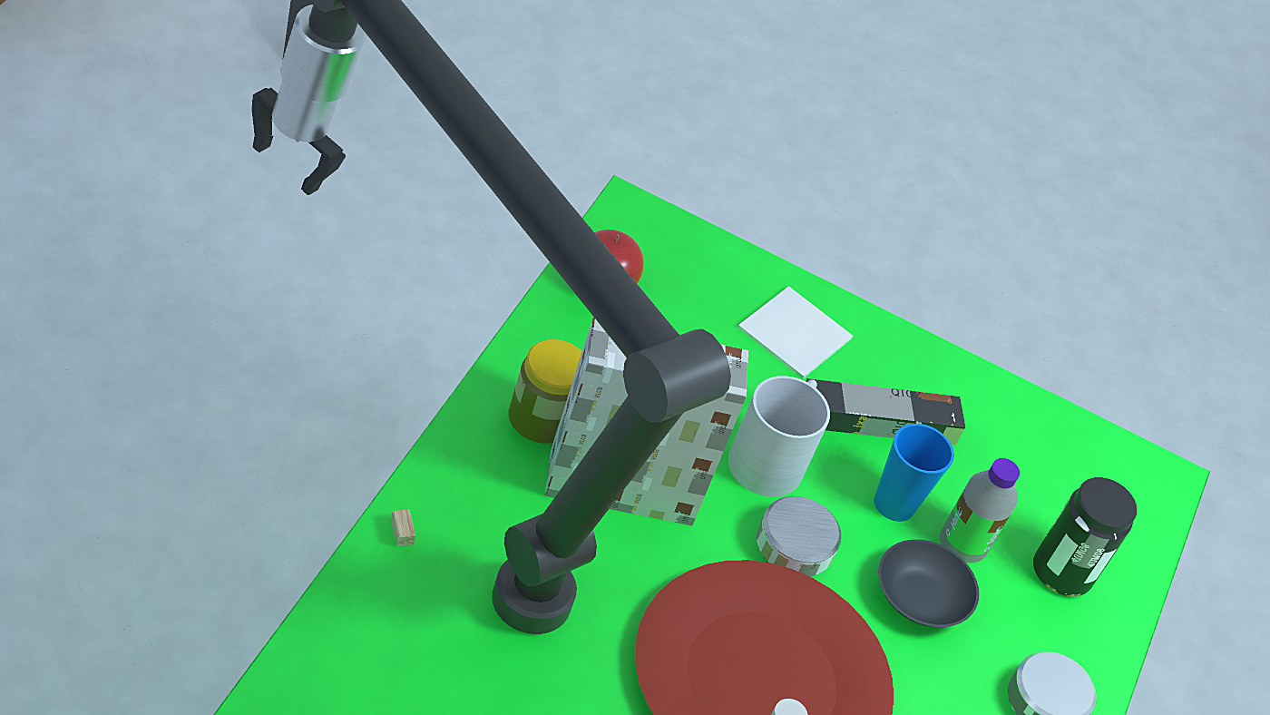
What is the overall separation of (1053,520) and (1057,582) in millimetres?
105

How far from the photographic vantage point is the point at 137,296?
3419mm

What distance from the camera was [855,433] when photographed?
7.745 ft

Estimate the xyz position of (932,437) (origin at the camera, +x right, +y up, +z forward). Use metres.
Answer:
(0.316, -0.086, 2.262)

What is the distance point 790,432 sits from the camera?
7.574 ft

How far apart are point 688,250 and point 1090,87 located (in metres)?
2.100

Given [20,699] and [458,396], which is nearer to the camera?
[458,396]

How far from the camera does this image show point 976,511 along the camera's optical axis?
2219 mm

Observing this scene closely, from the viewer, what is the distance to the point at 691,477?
2165 millimetres

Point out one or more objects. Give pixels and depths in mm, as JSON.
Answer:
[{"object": "bowl", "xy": [928, 583], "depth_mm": 2241}, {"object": "jar", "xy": [543, 389], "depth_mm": 2187}]

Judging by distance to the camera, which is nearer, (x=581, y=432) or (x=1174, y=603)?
(x=581, y=432)

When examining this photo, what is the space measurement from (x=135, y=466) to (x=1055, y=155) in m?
1.944

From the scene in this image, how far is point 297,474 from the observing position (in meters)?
3.261

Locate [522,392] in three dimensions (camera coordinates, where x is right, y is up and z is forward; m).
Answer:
(-0.117, -0.036, 2.210)

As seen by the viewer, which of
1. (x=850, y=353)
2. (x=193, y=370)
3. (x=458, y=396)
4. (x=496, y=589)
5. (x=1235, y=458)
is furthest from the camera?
(x=1235, y=458)

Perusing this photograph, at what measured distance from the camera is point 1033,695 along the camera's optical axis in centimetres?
213.7

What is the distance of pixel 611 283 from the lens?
1.797 meters

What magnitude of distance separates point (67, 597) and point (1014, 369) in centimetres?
168.6
